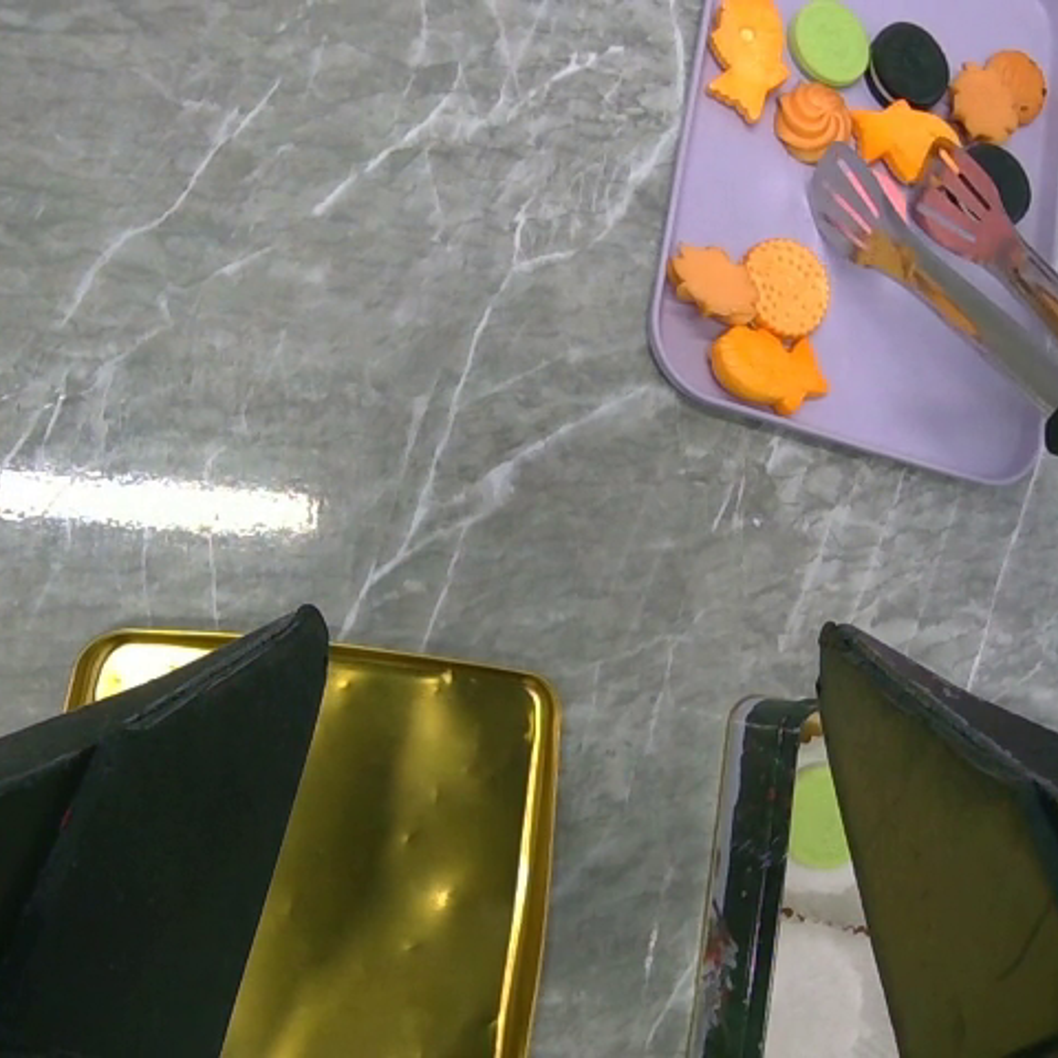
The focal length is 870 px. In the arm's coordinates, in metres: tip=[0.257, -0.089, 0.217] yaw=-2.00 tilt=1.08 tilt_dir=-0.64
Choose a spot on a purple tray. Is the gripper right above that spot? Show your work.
Purple tray: pixel (937, 397)
Going straight down, the gripper lands at: (410, 654)
Gap right in the image ~ 0.260 m
Gap up in the image ~ 0.134 m
Image right, in the arm's axes = (cos(yaw), sin(yaw)) = (cos(-2.00), sin(-2.00)) = (-0.416, -0.909)
Image up, in the arm's axes = (-sin(yaw), cos(yaw)) = (0.909, -0.416)
Move = gap right * image right + gap up * image up = 0.260 * (-0.416, -0.909) + 0.134 * (0.909, -0.416) = (0.014, -0.292) m
Goal = tip + move = (0.257, -0.089) + (0.014, -0.292) = (0.271, -0.381) m
Distance to move = sqrt(0.014**2 + (-0.292)**2) = 0.292 m
Lined up (within 0.02 m)? 0.292 >= 0.02, so no
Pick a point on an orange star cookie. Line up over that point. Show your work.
Orange star cookie: pixel (898, 137)
Going straight down, the gripper lands at: (410, 654)
Gap right in the image ~ 0.227 m
Gap up in the image ~ 0.260 m
Image right, in the arm's axes = (cos(yaw), sin(yaw)) = (cos(-2.00), sin(-2.00)) = (-0.416, -0.909)
Image up, in the arm's axes = (-sin(yaw), cos(yaw)) = (0.909, -0.416)
Move = gap right * image right + gap up * image up = 0.227 * (-0.416, -0.909) + 0.260 * (0.909, -0.416) = (0.142, -0.315) m
Goal = tip + move = (0.257, -0.089) + (0.142, -0.315) = (0.399, -0.404) m
Distance to move = sqrt(0.142**2 + (-0.315)**2) = 0.346 m
Lined up before the move (within 0.02 m)? 0.346 >= 0.02, so no
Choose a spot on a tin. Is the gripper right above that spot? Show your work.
Tin: pixel (752, 882)
Going straight down, the gripper lands at: (410, 654)
Gap right in the image ~ 0.133 m
Gap up in the image ~ -0.087 m
Image right, in the arm's axes = (cos(yaw), sin(yaw)) = (cos(-2.00), sin(-2.00)) = (-0.416, -0.909)
Image up, in the arm's axes = (-sin(yaw), cos(yaw)) = (0.909, -0.416)
Move = gap right * image right + gap up * image up = 0.133 * (-0.416, -0.909) + (-0.087) * (0.909, -0.416) = (-0.134, -0.085) m
Goal = tip + move = (0.257, -0.089) + (-0.134, -0.085) = (0.123, -0.174) m
Distance to move = sqrt((-0.134)**2 + (-0.085)**2) = 0.159 m
Lined up (within 0.02 m)? 0.159 >= 0.02, so no
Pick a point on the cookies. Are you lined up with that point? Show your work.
Cookies: pixel (787, 287)
Going straight down, the gripper lands at: (410, 654)
Gap right in the image ~ 0.164 m
Gap up in the image ~ 0.172 m
Image right, in the arm's axes = (cos(yaw), sin(yaw)) = (cos(-2.00), sin(-2.00)) = (-0.416, -0.909)
Image up, in the arm's axes = (-sin(yaw), cos(yaw)) = (0.909, -0.416)
Move = gap right * image right + gap up * image up = 0.164 * (-0.416, -0.909) + 0.172 * (0.909, -0.416) = (0.088, -0.221) m
Goal = tip + move = (0.257, -0.089) + (0.088, -0.221) = (0.345, -0.310) m
Distance to move = sqrt(0.088**2 + (-0.221)**2) = 0.238 m
Lined up (within 0.02 m)? 0.238 >= 0.02, so no
